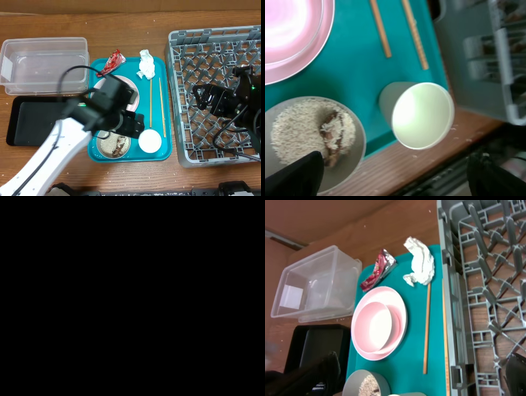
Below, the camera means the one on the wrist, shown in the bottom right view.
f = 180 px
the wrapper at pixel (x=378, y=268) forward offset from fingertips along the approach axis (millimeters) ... 417
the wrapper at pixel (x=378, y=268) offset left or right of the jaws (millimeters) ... left 124
